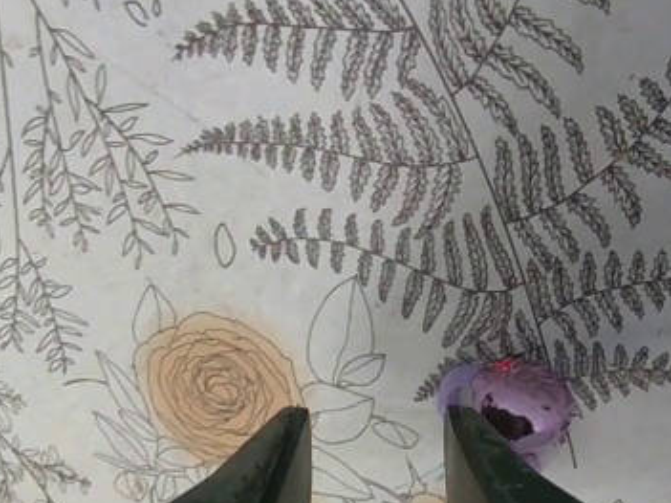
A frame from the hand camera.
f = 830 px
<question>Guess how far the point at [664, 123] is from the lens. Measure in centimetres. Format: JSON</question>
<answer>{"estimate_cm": 13.4}</answer>
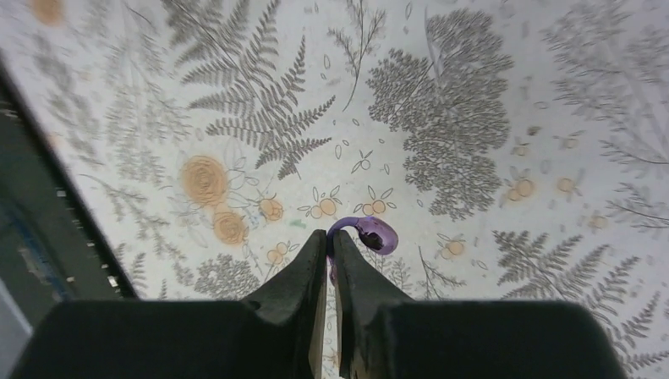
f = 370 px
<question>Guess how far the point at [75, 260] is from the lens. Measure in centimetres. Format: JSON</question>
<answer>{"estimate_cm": 32.5}</answer>
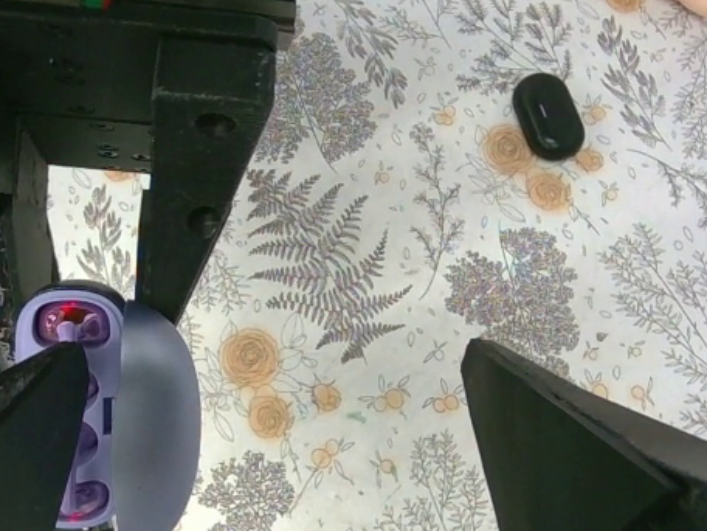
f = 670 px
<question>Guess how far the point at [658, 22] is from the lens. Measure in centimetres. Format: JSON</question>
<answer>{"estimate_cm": 53.6}</answer>
